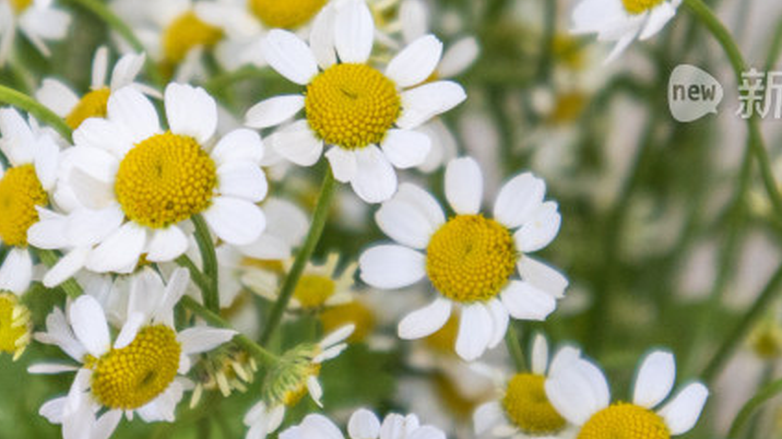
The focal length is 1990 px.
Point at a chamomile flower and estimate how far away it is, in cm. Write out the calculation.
Position in the image: (152, 185)
Edges: (30, 238), (257, 135)
Apparent size = sqrt((257 - 30)^2 + (238 - 135)^2) = 249 px
True size: about 2.1 cm
Depth = focal length * true size / apparent size = 1990 * 2.1 / 249 = 16.8 cm
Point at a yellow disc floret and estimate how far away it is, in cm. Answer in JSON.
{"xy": [165, 179], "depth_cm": 17.1}
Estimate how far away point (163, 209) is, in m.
0.171
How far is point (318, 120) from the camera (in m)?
0.178
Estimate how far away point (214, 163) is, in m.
0.174
